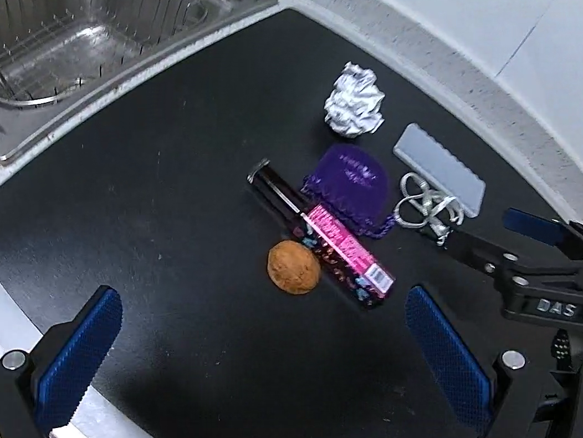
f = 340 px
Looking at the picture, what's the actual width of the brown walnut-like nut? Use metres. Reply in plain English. To grasp the brown walnut-like nut, the gripper must open about 0.037 m.
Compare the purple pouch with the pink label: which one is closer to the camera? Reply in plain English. Comparing how far the purple pouch and the pink label are from the camera, the nearer is the pink label.
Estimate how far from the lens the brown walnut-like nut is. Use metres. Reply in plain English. The camera is separated from the brown walnut-like nut by 0.207 m.
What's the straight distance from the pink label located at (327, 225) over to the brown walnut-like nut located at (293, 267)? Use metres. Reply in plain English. The distance separating the pink label located at (327, 225) and the brown walnut-like nut located at (293, 267) is roughly 0.036 m.
